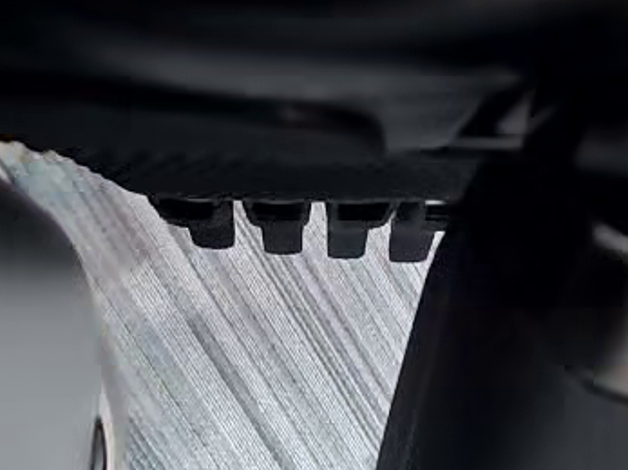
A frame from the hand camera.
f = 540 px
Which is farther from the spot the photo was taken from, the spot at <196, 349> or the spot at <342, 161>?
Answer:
The spot at <196, 349>.
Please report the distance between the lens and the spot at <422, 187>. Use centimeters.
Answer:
~7.1 cm.
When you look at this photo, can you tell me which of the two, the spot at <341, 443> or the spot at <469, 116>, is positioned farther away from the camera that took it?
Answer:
The spot at <341, 443>.
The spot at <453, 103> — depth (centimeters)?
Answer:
~5.4 cm.
